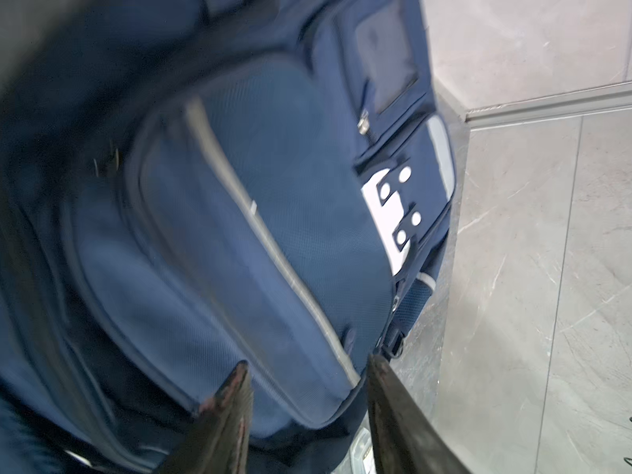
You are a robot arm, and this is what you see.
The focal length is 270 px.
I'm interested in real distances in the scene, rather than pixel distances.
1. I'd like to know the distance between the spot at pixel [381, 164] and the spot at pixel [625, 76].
50.9 cm
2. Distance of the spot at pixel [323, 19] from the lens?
15.8 cm
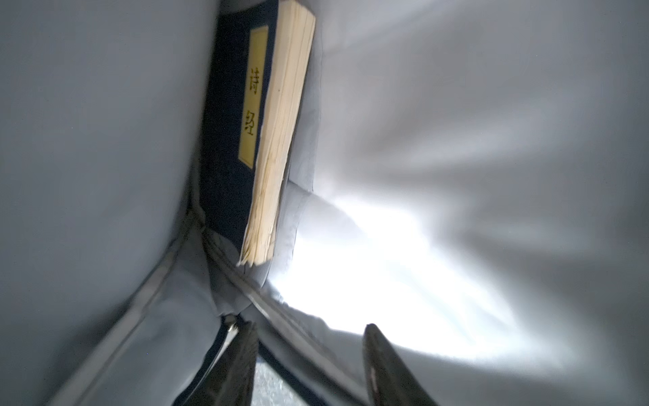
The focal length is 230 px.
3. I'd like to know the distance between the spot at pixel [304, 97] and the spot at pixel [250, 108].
4.2 cm
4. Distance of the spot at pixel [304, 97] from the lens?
17.8 cm
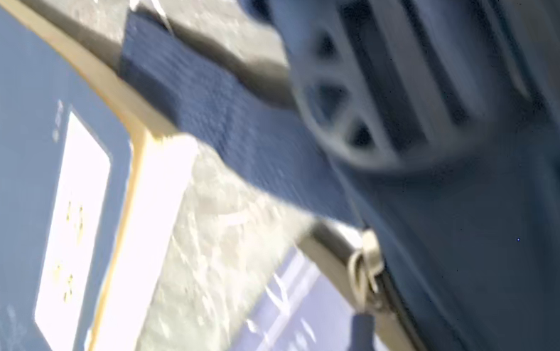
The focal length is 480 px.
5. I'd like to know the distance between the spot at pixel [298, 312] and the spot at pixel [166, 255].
6.5 cm
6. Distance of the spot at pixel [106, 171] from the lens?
17.5 cm
